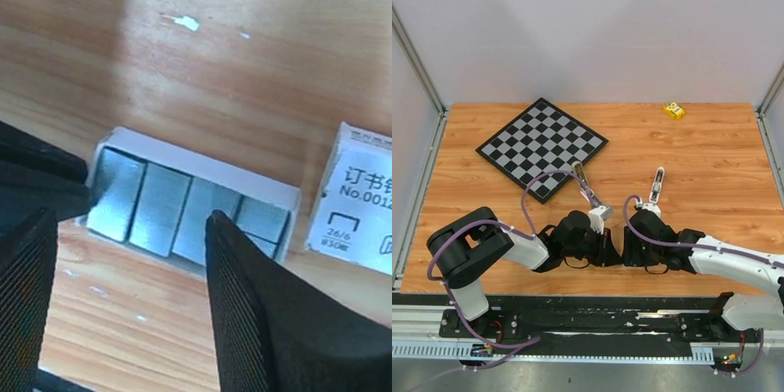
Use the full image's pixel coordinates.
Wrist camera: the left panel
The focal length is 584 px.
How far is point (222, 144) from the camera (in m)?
0.16
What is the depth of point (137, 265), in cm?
18.6
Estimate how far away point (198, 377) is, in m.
0.19
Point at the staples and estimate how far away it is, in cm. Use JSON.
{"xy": [169, 204], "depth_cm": 15.9}
